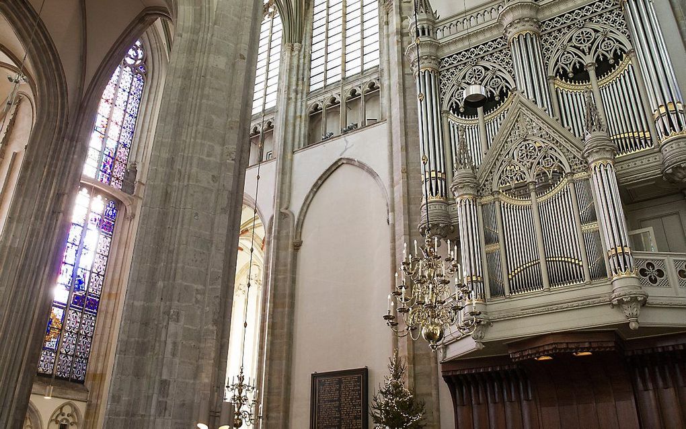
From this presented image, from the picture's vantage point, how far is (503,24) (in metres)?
11.9

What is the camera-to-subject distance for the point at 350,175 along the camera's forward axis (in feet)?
47.6

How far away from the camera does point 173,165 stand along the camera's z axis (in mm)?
7480

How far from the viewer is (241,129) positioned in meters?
8.17

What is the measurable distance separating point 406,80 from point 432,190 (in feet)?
11.9

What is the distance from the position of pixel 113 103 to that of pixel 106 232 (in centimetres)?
402

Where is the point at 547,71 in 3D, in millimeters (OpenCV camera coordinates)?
(4009, -2798, 11133)

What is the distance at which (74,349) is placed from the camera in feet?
47.8

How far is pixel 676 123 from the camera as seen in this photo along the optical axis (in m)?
9.15

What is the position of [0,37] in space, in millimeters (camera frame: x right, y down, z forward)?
(-7805, -4021, 12953)

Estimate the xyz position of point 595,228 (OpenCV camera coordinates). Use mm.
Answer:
(3848, 220, 8664)

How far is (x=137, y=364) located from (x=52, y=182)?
6.73m

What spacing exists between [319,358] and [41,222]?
6.50 m

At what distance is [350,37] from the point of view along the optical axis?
1644cm

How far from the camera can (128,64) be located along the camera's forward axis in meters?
18.0

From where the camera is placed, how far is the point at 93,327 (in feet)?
49.9

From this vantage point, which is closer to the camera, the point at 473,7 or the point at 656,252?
the point at 656,252

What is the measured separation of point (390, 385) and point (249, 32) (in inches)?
249

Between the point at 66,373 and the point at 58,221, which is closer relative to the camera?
the point at 58,221

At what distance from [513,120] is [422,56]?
3.11 m

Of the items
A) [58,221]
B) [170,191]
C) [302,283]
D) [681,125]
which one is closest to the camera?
[170,191]

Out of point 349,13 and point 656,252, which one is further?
point 349,13

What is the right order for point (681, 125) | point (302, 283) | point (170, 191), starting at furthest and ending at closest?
1. point (302, 283)
2. point (681, 125)
3. point (170, 191)
